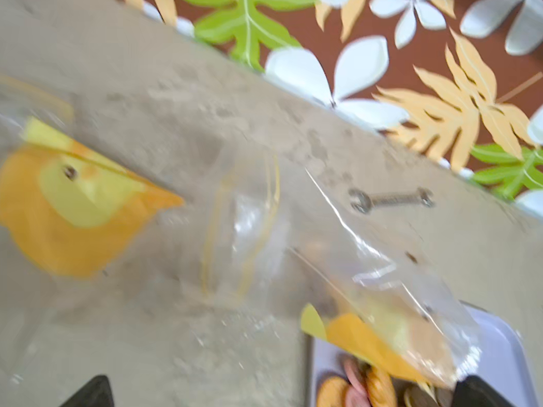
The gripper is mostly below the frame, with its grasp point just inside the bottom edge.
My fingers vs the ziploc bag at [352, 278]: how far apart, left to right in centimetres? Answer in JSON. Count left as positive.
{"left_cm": -4.5}

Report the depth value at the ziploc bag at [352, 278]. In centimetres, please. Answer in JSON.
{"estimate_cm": 23.5}

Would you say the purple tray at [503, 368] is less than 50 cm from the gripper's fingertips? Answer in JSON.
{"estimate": true}

